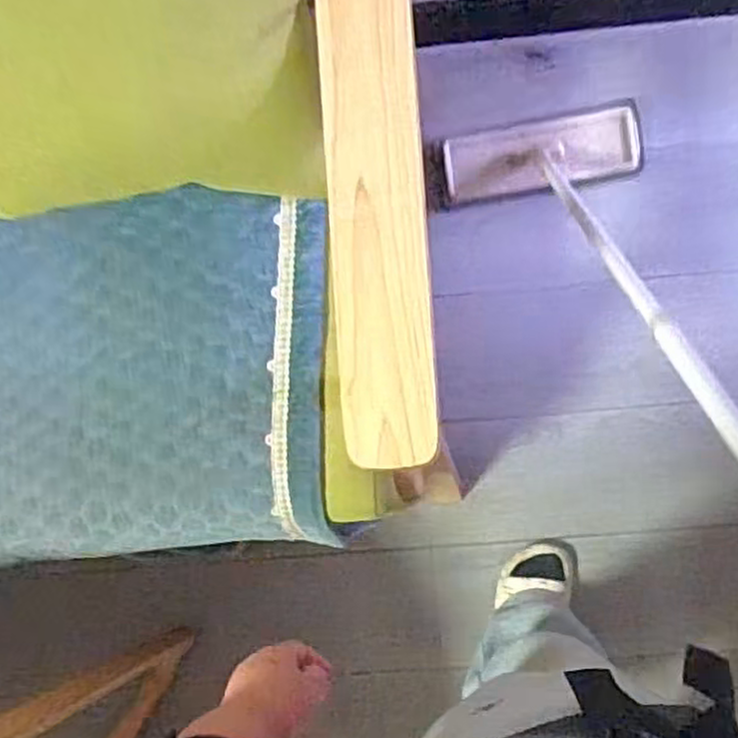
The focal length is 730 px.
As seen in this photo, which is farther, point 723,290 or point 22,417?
point 723,290

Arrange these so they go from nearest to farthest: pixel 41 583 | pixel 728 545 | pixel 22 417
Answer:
1. pixel 22 417
2. pixel 728 545
3. pixel 41 583

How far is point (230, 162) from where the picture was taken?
0.870 metres

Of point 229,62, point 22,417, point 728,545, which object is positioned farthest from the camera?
point 728,545

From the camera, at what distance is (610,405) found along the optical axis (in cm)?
116.1

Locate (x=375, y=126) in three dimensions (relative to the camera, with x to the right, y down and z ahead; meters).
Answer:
(0.014, -0.200, 0.706)

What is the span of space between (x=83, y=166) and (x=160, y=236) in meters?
0.100

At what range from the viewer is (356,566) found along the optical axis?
115.4cm

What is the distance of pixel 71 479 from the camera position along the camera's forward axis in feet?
2.892

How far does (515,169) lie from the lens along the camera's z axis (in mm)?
1258

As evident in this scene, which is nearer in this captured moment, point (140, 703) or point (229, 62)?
point (229, 62)

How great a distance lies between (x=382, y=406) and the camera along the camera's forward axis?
64.6cm

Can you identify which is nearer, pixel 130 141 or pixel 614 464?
pixel 130 141

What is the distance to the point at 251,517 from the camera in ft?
2.690

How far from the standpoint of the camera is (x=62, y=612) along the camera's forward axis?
1215 mm

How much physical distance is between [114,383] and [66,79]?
303mm

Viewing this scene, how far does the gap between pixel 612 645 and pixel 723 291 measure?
23.46 inches

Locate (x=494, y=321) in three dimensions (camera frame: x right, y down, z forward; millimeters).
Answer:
(203, -66, 1170)

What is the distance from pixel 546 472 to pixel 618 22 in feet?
2.381

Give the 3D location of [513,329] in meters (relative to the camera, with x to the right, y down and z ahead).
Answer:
(0.234, -0.055, 1.174)

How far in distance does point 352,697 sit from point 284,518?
497 millimetres

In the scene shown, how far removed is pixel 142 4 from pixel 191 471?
1.470 ft

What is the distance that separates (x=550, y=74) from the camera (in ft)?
4.176
